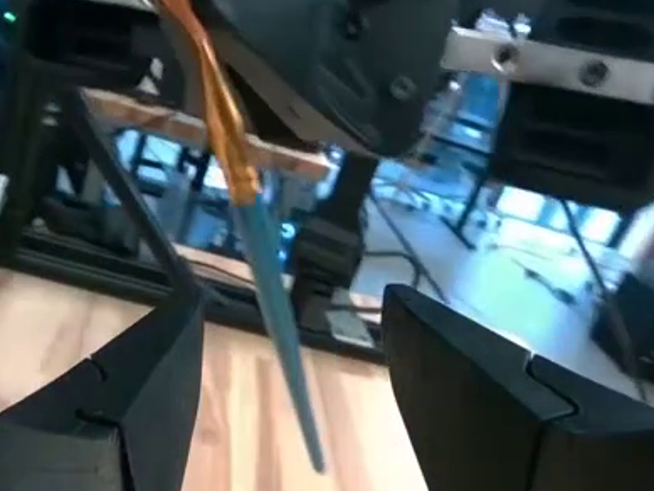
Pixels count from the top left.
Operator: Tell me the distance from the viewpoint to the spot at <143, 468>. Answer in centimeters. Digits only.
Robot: 6.7
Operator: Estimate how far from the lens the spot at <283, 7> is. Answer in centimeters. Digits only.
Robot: 8.7
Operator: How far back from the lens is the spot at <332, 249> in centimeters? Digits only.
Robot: 60.5
